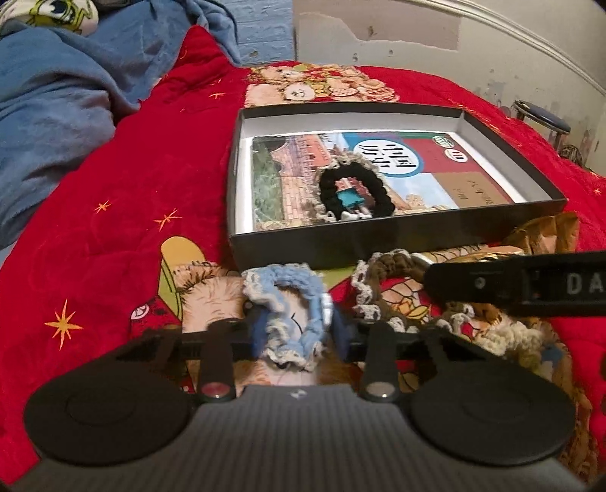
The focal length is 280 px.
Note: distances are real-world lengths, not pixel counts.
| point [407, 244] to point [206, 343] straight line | 148 mm |
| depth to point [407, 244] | 183 mm |
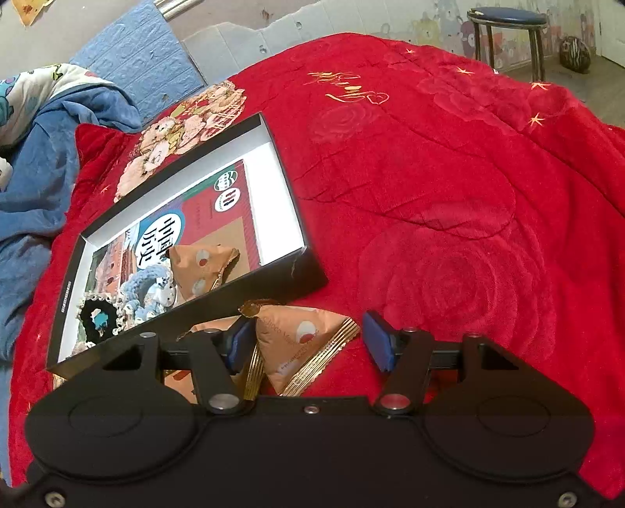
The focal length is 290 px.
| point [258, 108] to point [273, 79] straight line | 122 mm |
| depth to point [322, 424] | 50 mm |
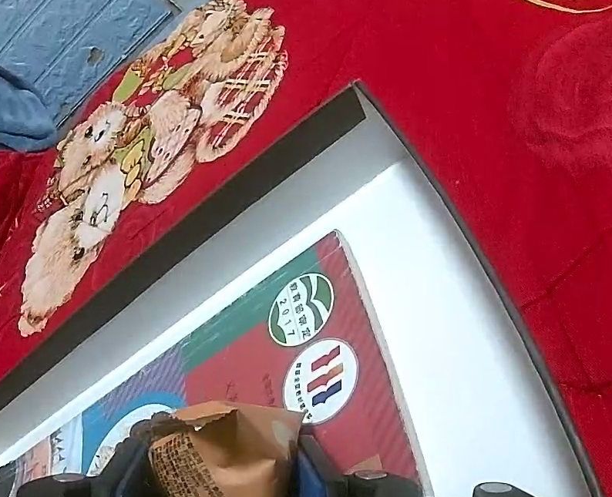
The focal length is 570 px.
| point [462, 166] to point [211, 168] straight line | 182 mm |
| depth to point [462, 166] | 198 mm |
